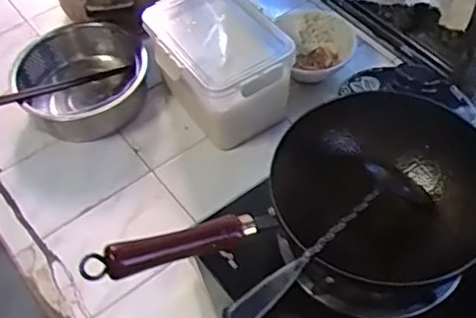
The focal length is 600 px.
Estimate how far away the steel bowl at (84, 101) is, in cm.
96.6
